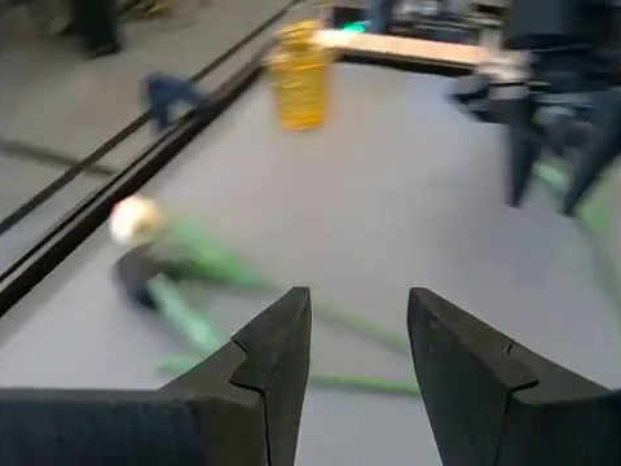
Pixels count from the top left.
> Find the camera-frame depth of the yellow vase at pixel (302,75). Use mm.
434 mm
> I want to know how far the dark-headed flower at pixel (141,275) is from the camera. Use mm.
294 mm
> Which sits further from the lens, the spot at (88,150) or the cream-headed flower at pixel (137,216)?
The spot at (88,150)
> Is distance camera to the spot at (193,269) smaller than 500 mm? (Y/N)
Y
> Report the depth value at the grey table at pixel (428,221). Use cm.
35.5 cm
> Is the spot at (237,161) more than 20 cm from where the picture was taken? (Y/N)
Y
